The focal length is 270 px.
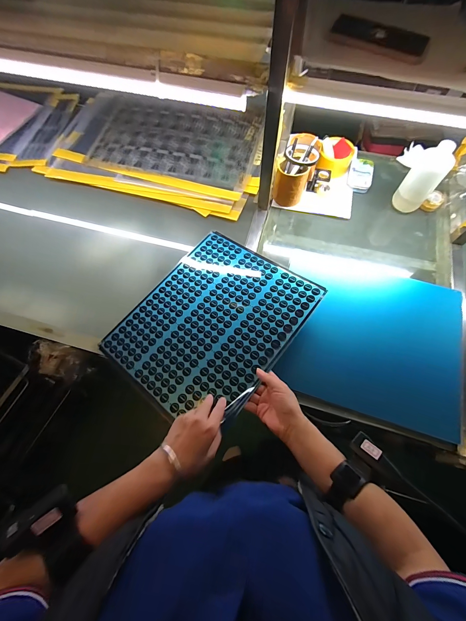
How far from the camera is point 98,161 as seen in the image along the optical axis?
0.83 m

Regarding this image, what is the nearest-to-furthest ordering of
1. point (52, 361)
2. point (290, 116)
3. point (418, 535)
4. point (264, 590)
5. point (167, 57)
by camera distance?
1. point (264, 590)
2. point (418, 535)
3. point (167, 57)
4. point (52, 361)
5. point (290, 116)

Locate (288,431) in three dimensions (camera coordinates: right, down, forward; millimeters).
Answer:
(89, 195, 431)

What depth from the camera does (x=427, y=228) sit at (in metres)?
0.74

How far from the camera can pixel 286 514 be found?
0.24 meters

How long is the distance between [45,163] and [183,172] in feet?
1.48

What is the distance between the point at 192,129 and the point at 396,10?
0.58m

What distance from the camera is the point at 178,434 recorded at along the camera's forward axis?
15.49 inches

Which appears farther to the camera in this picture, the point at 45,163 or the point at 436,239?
the point at 45,163

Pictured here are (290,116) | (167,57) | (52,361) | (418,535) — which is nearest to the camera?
(418,535)

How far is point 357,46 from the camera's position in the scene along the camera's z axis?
475mm

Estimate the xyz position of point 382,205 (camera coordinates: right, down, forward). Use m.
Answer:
(0.427, -0.302, 0.766)

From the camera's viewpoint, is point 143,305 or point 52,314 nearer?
point 143,305

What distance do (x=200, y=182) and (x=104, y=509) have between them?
2.563 feet

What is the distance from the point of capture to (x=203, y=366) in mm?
543

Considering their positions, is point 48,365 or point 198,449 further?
point 48,365

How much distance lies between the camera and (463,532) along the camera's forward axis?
103.7cm

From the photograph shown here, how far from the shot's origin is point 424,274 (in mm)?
691

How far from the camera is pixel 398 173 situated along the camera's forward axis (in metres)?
0.81

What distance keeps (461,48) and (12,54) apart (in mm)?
1049

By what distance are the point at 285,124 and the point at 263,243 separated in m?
0.42

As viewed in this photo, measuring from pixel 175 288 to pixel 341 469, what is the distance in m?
0.49

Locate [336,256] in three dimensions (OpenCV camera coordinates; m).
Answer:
(0.272, -0.142, 0.700)
